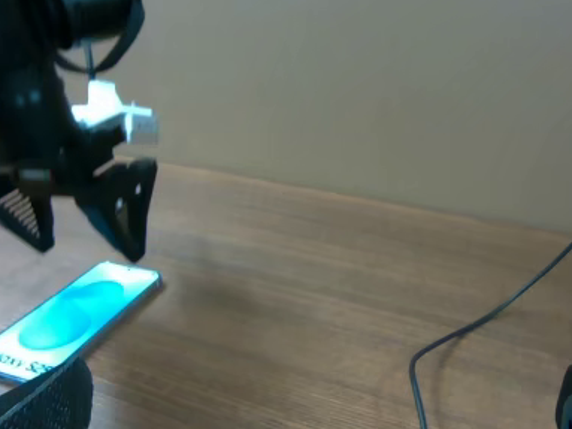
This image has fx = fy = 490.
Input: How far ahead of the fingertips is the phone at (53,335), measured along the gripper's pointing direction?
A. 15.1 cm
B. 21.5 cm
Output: B. 21.5 cm
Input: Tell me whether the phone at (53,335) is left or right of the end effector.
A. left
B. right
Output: A. left
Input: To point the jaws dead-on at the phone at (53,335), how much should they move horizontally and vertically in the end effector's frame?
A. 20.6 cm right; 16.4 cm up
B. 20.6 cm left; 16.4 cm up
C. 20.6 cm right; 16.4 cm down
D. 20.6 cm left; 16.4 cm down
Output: D. 20.6 cm left; 16.4 cm down
